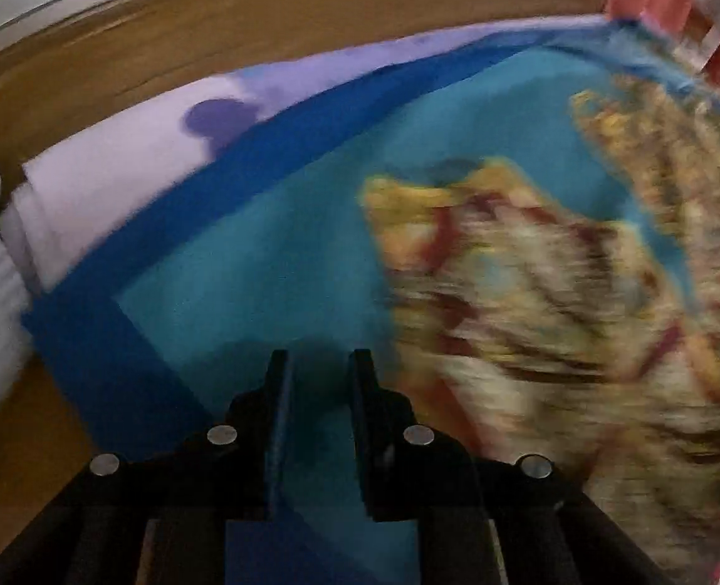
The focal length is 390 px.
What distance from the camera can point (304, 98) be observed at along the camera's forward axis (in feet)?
0.64

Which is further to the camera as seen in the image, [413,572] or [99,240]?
[99,240]

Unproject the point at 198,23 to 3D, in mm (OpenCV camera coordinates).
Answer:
(-83, -144, 156)

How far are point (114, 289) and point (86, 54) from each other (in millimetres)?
123

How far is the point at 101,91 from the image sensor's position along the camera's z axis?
0.462ft

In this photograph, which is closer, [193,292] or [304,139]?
[193,292]

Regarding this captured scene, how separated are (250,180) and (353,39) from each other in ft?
0.57

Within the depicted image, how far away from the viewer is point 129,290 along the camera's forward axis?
110 mm

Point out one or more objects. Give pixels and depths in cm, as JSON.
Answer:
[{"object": "blue scarf", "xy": [261, 241], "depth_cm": 13.4}, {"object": "wooden ledge", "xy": [211, 9], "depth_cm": 15.5}, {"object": "lilac sheet", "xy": [117, 166], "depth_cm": 14.5}]

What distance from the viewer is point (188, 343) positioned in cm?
11.0

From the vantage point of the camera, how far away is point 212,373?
0.11 metres

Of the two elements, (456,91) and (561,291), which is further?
(456,91)

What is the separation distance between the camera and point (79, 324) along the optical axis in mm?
99

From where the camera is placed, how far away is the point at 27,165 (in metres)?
0.13

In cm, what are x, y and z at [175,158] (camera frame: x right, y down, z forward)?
(-8.4, -6.1, 15.5)

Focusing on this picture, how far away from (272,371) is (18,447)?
0.379 ft

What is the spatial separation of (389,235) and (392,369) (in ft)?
0.17

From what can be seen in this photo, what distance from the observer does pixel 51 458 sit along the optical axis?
0.10 meters
